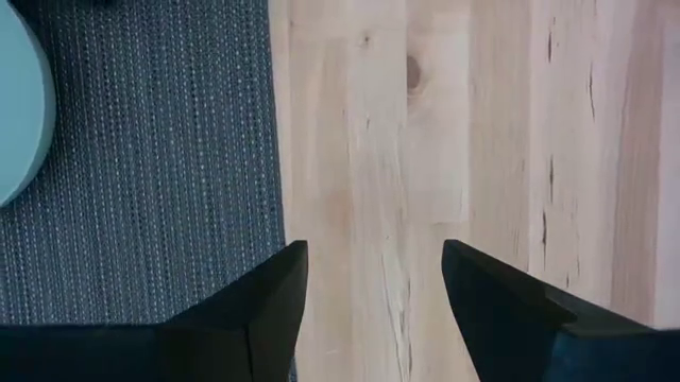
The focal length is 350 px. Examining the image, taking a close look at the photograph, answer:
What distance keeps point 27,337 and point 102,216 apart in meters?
0.29

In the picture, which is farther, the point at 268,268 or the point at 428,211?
the point at 428,211

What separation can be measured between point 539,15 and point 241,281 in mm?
276

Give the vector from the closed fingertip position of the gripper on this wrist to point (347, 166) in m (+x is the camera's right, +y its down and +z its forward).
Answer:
(-0.005, -0.039, 0.153)

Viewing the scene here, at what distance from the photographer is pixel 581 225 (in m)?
0.25

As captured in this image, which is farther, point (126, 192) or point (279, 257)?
point (126, 192)

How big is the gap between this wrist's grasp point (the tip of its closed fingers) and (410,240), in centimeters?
15.9

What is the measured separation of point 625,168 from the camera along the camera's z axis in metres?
0.25

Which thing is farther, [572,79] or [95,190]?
[95,190]

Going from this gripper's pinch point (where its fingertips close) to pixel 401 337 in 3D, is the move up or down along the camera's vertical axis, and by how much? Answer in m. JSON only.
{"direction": "down", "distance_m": 0.093}

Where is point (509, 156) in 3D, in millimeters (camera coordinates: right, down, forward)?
(123, -27, 252)

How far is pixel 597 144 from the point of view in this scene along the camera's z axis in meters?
0.25

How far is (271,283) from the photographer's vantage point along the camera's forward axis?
74 millimetres

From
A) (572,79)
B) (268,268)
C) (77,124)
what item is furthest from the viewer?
(77,124)

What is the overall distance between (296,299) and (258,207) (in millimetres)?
188

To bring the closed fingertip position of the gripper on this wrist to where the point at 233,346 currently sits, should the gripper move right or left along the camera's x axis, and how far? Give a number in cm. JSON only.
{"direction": "left", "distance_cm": 2.6}

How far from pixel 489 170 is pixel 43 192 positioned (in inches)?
14.06

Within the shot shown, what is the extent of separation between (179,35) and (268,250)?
181 mm

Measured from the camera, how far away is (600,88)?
0.799 feet

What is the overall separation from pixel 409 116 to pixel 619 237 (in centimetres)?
17.6

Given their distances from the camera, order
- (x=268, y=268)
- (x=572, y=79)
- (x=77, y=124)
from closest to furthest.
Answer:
1. (x=268, y=268)
2. (x=572, y=79)
3. (x=77, y=124)

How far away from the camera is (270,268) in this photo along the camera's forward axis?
0.269 feet

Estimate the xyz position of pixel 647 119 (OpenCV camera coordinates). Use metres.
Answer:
(0.217, -0.053, 0.242)

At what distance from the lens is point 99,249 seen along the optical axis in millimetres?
283

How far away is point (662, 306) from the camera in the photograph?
25.0cm

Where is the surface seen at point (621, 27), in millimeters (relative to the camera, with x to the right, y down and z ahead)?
(196, -117, 240)

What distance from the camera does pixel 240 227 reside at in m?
0.27
